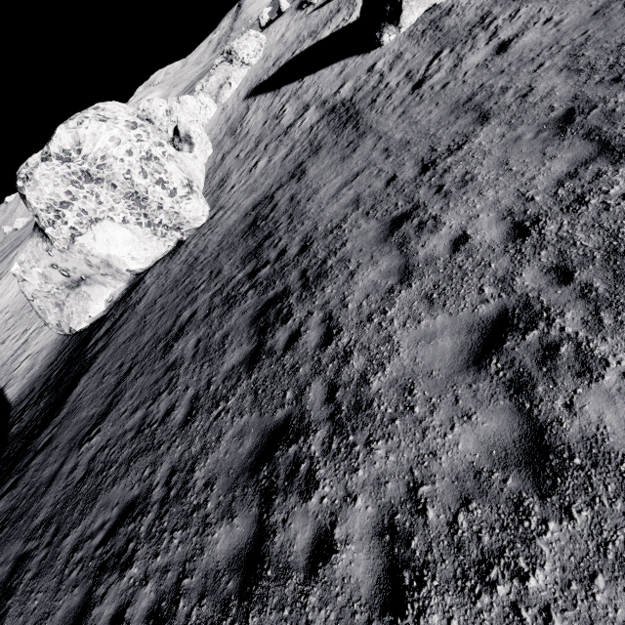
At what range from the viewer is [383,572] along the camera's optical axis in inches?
144

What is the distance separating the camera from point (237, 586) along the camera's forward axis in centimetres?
447

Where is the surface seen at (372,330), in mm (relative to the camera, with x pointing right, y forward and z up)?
(1176, 6117, -354)

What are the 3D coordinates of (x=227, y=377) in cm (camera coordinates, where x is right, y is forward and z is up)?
(-215, 788, -164)

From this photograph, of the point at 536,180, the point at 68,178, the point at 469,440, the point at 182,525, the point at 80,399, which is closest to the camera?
the point at 469,440

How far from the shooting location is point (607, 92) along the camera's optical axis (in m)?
6.78

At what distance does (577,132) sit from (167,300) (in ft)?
48.5

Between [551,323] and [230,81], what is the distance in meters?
38.1

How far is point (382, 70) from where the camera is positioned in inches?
650

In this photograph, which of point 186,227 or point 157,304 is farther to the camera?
point 186,227

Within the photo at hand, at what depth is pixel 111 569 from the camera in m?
6.01

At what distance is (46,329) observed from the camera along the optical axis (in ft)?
102

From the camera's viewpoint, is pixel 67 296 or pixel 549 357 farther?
pixel 67 296

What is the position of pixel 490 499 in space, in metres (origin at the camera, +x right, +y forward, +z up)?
(2.02, 3.54, -2.12)

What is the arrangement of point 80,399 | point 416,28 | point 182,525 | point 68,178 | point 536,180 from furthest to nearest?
point 416,28, point 68,178, point 80,399, point 536,180, point 182,525

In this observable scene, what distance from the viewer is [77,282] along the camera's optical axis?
59.7 feet

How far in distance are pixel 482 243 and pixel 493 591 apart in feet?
17.1

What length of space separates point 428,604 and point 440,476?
1265mm

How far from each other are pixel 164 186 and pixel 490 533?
18.4 metres

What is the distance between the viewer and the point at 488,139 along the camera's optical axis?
8086 mm

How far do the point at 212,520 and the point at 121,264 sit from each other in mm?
15116

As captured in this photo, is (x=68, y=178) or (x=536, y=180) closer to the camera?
(x=536, y=180)

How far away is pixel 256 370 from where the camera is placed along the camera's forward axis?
24.2 ft
